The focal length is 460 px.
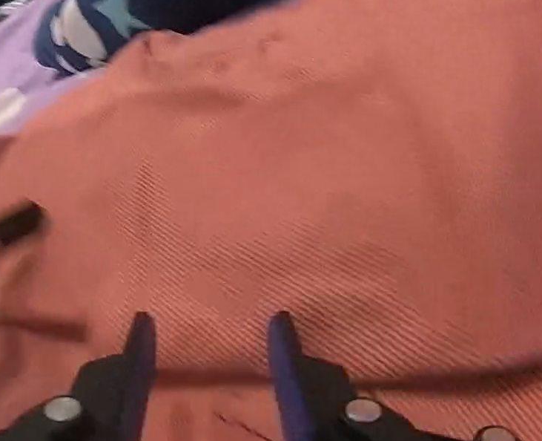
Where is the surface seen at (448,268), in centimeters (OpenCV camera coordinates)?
(5.0, 1.3, 12.1)

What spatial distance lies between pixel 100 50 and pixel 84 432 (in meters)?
0.357

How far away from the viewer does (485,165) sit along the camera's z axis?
0.129 meters

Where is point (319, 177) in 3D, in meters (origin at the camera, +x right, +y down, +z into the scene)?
(0.017, -0.014, 0.156)

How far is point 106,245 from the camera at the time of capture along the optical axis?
0.596ft

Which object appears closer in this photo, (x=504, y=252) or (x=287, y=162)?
(x=504, y=252)

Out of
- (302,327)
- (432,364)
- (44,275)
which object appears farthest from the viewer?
(44,275)

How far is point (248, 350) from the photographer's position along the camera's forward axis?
0.135m

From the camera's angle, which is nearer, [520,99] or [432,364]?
[432,364]

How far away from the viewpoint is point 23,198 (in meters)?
0.229

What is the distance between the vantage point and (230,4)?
0.245 metres

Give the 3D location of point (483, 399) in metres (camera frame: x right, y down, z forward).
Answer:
(0.054, 0.044, 0.100)

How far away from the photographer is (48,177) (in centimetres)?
22.7

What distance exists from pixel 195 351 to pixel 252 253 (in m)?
0.037

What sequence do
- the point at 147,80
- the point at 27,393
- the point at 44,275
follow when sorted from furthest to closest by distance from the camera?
the point at 147,80 → the point at 44,275 → the point at 27,393

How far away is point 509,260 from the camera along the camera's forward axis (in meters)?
0.113

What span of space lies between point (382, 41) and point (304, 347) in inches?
4.82

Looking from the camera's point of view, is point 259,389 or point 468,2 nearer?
point 259,389

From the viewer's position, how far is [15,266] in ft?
0.653

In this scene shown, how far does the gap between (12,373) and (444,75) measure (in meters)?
0.210

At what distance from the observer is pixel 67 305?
173 mm

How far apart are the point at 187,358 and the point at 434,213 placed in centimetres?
8.9

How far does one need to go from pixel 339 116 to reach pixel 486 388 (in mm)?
106
